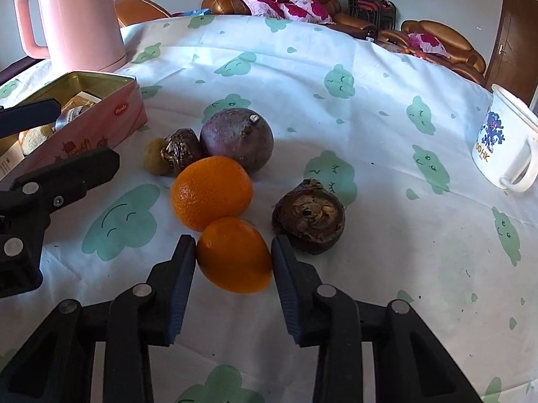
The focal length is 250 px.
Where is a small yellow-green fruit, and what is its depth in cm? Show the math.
Location: (156, 162)
Endpoints: (151, 139), (160, 175)
Size in the image = sqrt((160 - 151)^2 + (175 - 139)^2) = 37 px
Physical size ≈ 2.8 cm
Distance from the camera = focal length * physical size / size in the image = 250 * 2.8 / 37 = 18.9 cm
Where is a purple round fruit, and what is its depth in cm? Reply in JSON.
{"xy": [237, 138], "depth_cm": 15.8}
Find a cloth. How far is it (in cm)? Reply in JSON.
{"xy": [393, 285], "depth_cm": 12.1}
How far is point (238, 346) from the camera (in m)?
0.10
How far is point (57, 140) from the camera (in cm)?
16.2
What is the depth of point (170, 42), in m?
0.39
